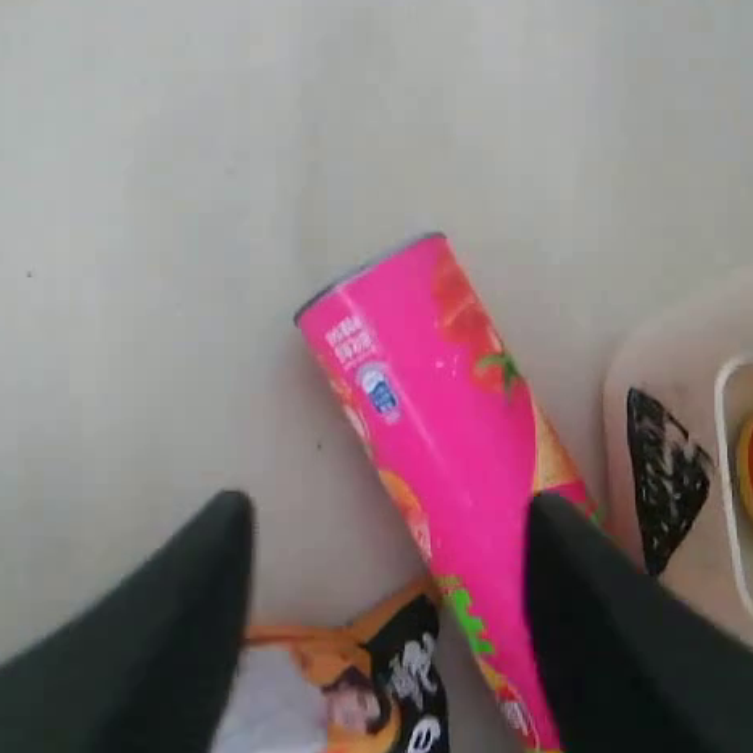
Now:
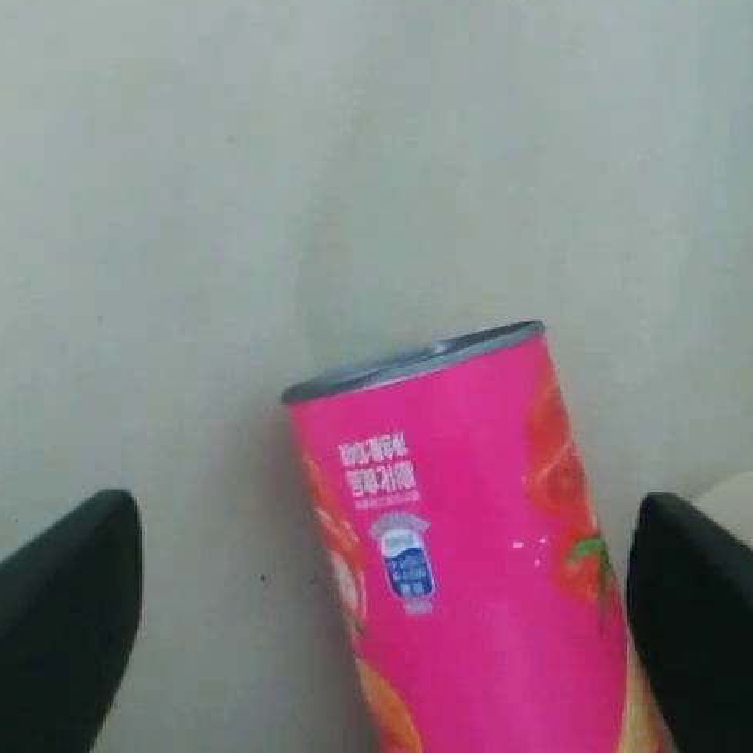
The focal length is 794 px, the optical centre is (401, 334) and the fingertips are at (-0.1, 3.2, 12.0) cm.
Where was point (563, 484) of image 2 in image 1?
[465, 324]
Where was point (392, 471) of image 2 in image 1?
[357, 340]
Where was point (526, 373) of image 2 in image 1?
[426, 261]
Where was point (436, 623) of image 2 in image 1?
[404, 422]
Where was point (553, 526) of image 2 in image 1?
[461, 349]
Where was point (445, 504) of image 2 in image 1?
[391, 349]
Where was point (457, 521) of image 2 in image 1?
[399, 357]
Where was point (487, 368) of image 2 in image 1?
[399, 262]
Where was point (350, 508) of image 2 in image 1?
[342, 372]
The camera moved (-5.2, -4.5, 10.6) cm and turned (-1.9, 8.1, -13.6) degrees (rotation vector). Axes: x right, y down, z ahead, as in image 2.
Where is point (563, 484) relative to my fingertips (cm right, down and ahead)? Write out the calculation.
In image 1: (465, 324)
Lens distortion: small
Without the rotation = (465, 324) rotated by (1.9, -8.1, 13.6) degrees = (357, 300)
Shift in x = 357 - 563 = -206 px
Pixels from centre = 357 - 401 = -44 px
Depth = (focal length * move right - pixels from centre * move ahead) / shift = (794 * (-5.2) - (-44) * 10.6) / (-206) = (-4128.8 - (-466.4)) / (-206) = -3662.4 / (-206) = 17.8 cm
Right of the camera = (x - centre x) * depth / focal length = (563 - 401) * 17.8 / 794 = 3.6 cm
Down from the camera = (y - centre y) * depth / focal length = (484 - 334) * 17.8 / 794 = 3.4 cm
Offset = (right, down, depth) - fingertips = (3.6, 3.4, 17.8) - (-0.1, 3.2, 12.0) = (3.7, 0.2, 5.8) cm
If I closed now, would that point be between the fingertips? no
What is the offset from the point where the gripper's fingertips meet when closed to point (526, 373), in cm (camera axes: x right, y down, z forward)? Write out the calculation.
In image 1: (426, 261)
Lens distortion: small
Without the rotation = (426, 261) rotated by (1.9, -8.1, 13.6) degrees = (334, 229)
Shift in x = 334 - 526 = -192 px
Pixels from centre = 334 - 401 = -67 px
Depth = (focal length * move right - pixels from centre * move ahead) / shift = (794 * (-5.2) - (-67) * 10.6) / (-192) = (-4128.8 - (-710.2)) / (-192) = -3418.6 / (-192) = 17.8 cm
Right of the camera = (x - centre x) * depth / focal length = (526 - 401) * 17.8 / 794 = 2.8 cm
Down from the camera = (y - centre y) * depth / focal length = (373 - 334) * 17.8 / 794 = 0.9 cm
Offset = (right, down, depth) - fingertips = (2.8, 0.9, 17.8) - (-0.1, 3.2, 12.0) = (2.9, -2.3, 5.8) cm
If I closed now, would that point be between the fingertips? no
